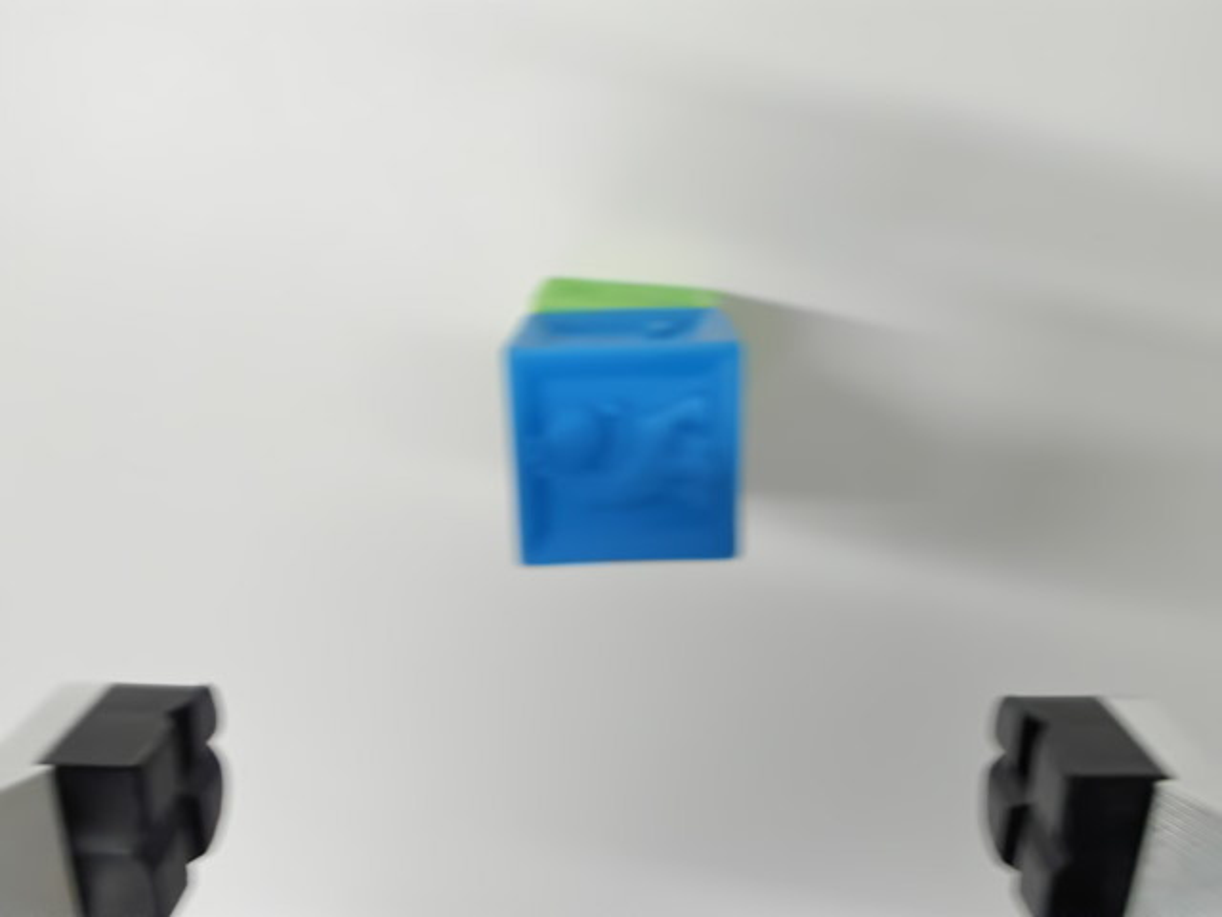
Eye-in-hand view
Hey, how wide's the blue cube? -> It's about 2.0 inches across.
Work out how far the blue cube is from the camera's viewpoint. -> I'd estimate 8.6 inches.
